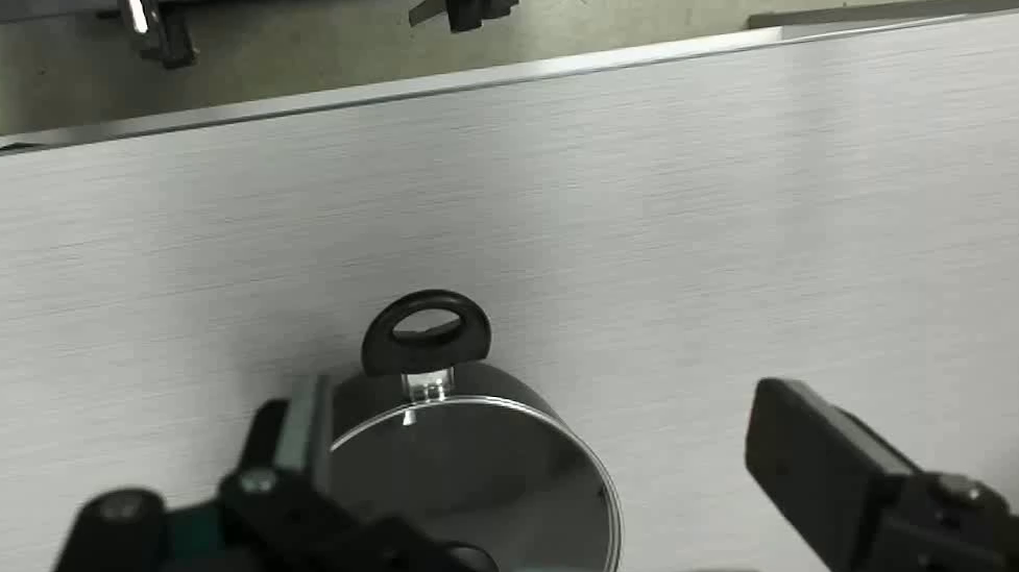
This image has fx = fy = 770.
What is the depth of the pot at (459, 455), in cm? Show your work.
Actual size ≈ 21.4 cm
Opposite edges: (350, 378), (617, 499)
Apparent size = √((617 - 350)² + (499 - 378)²) = 293 px
Depth = focal length · actual size / apparent size = 770 · 21.4 / 293 = 56.2 cm
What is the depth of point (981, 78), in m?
0.595
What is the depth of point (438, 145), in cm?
55.4
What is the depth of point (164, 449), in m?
0.597
